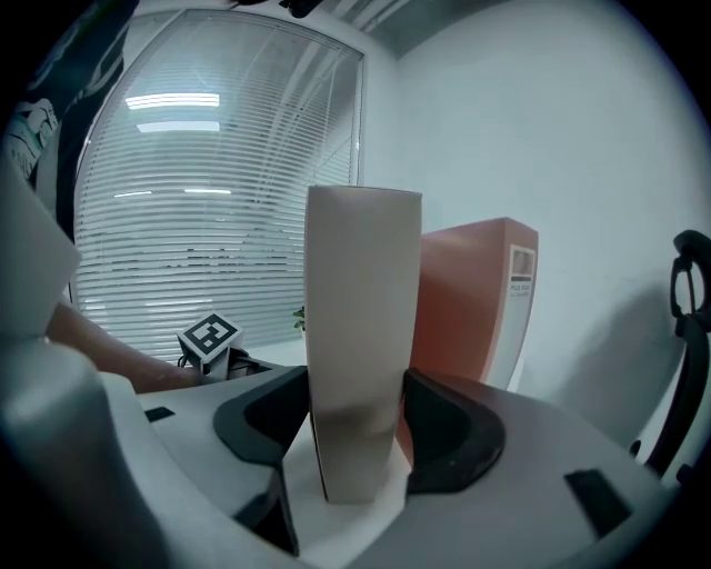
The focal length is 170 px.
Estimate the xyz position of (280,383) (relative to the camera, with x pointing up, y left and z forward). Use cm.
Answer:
(-4.2, 3.2, 6.2)

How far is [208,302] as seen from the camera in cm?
42.6

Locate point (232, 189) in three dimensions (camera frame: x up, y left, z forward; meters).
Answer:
(0.301, 0.388, 0.423)

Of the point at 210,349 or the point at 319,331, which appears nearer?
the point at 319,331

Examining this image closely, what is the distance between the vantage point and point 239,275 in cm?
47.9

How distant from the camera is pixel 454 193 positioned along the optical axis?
55.9 cm

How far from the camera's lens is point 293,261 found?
1.919 ft

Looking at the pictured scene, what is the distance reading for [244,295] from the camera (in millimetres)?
494

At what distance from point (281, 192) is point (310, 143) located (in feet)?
0.819

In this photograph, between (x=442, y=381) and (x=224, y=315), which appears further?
(x=224, y=315)

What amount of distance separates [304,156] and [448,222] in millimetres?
616

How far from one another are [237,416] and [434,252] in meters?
0.180

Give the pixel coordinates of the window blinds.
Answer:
(222, 167)

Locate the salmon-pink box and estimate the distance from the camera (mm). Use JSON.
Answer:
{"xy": [467, 300], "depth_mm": 120}

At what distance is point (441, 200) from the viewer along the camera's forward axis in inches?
23.74

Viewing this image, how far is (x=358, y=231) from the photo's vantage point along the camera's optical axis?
68 mm

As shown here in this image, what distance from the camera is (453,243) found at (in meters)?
0.132

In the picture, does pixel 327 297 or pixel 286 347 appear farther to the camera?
pixel 286 347

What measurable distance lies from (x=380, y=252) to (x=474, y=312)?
0.098 metres
